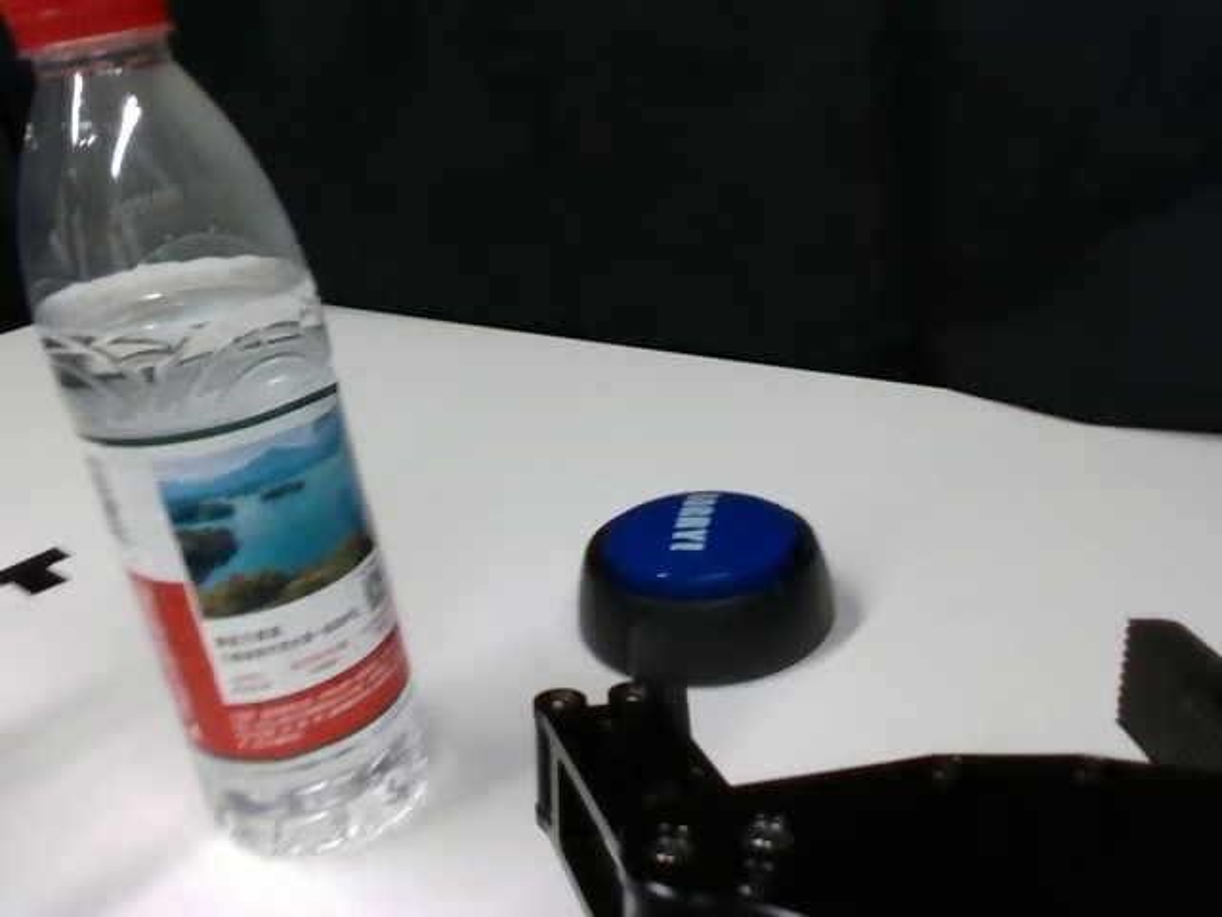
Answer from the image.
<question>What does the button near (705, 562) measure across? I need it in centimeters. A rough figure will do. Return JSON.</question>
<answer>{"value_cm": 8}</answer>
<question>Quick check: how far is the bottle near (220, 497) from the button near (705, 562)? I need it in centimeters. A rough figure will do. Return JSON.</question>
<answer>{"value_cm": 16}</answer>
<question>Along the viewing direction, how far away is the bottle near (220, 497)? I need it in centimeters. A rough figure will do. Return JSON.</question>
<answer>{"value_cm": 26}</answer>
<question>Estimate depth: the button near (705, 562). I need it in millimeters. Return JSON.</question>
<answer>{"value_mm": 363}</answer>
